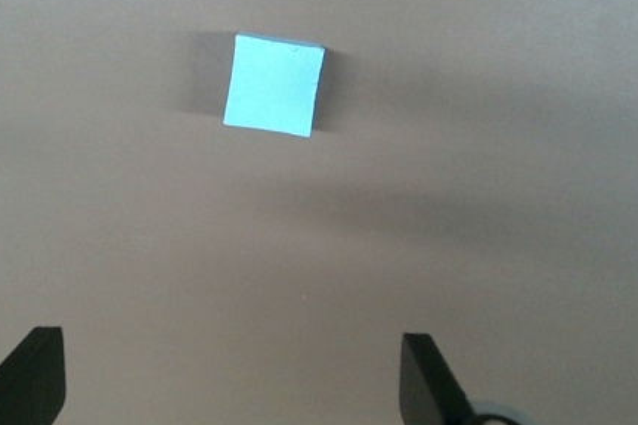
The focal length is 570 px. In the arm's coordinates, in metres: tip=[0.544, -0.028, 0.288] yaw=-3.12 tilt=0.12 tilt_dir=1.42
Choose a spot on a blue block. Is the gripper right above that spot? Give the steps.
Blue block: at (275, 84)
Going straight down, the gripper lands at: (263, 154)
Offset right in the picture ≈ 0.011 m
Offset up in the picture ≈ 0.060 m
Picture right, in the arm's axes = (cos(yaw), sin(yaw)) = (cos(-3.12), sin(-3.12)) = (-1.000, -0.022)
Picture up, in the arm's axes = (-sin(yaw), cos(yaw)) = (0.022, -1.000)
Move = offset right * picture right + offset up * picture up = 0.011 * (-1.000, -0.022) + 0.060 * (0.022, -1.000) = (-0.010, -0.060) m
New position = tip + move = (0.544, -0.028) + (-0.010, -0.060) = (0.534, -0.088) m
Length of the move = sqrt((-0.010)^2 + (-0.060)^2) = 0.061 m
Lined up (within 0.02 m)? 0.061 >= 0.02, so no
